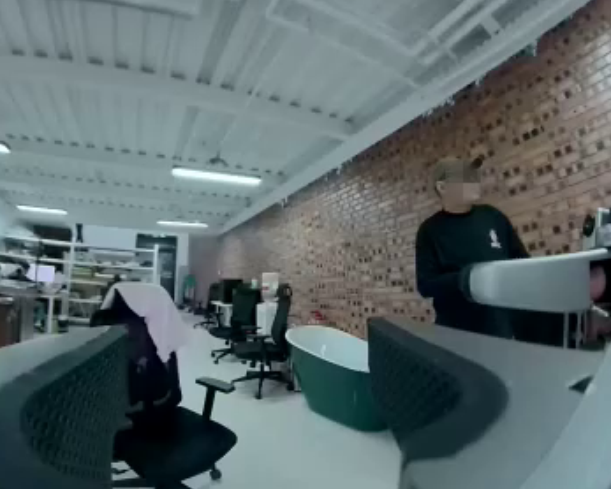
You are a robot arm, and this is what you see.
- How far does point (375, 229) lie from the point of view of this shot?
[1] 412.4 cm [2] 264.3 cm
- [2] 264.3 cm
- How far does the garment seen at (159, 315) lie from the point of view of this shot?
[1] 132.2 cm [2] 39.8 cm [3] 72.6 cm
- [1] 132.2 cm
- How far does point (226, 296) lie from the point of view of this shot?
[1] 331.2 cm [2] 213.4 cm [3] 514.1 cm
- [3] 514.1 cm
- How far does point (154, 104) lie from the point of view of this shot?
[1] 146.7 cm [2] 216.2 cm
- [2] 216.2 cm
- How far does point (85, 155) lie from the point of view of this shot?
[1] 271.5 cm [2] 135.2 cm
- [1] 271.5 cm
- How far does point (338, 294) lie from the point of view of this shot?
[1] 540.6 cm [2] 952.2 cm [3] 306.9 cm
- [3] 306.9 cm
